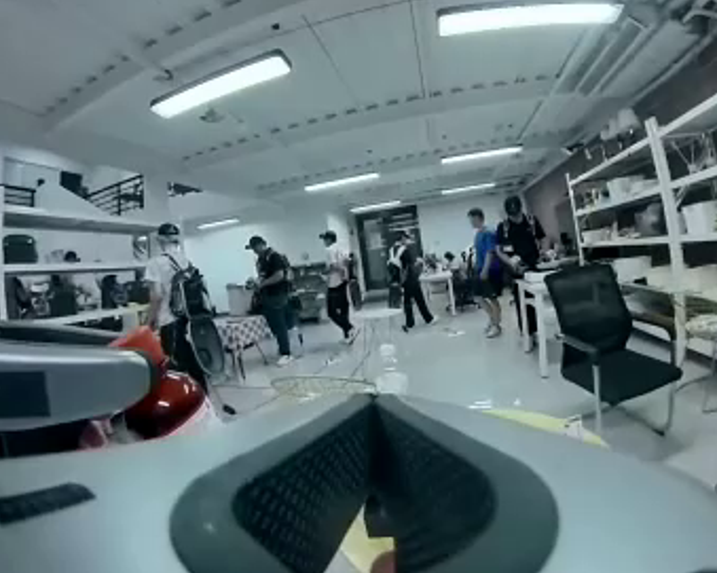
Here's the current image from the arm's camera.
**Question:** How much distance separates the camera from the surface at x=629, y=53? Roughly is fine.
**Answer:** The camera is separated from the surface at x=629, y=53 by 361 centimeters.

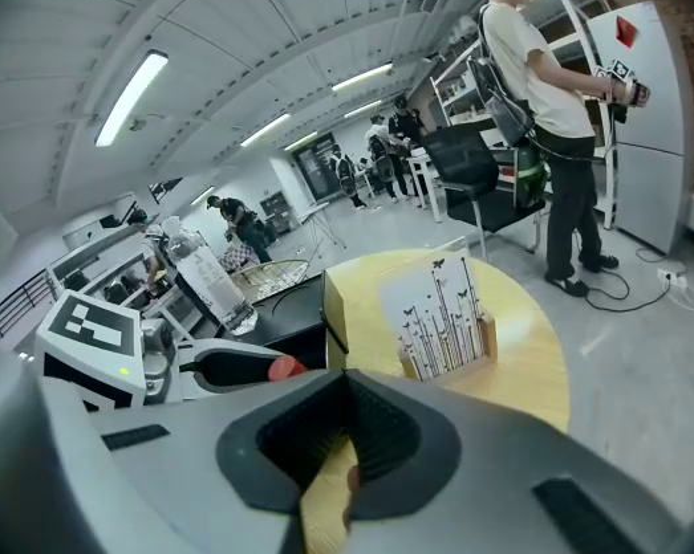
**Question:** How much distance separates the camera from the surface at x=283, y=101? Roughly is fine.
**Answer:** The camera is separated from the surface at x=283, y=101 by 656 centimeters.

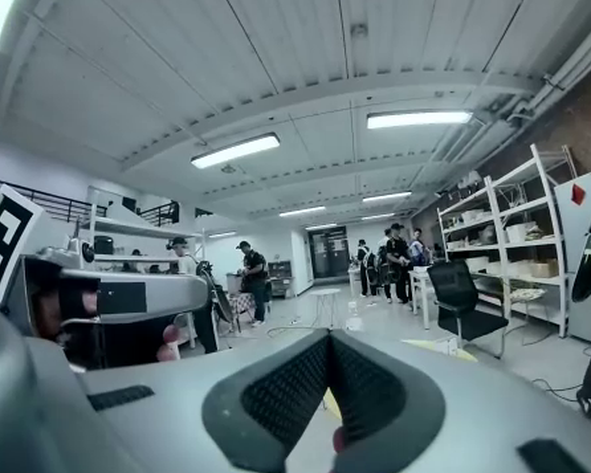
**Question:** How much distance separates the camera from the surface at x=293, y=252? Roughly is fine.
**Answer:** The camera is separated from the surface at x=293, y=252 by 1105 centimeters.

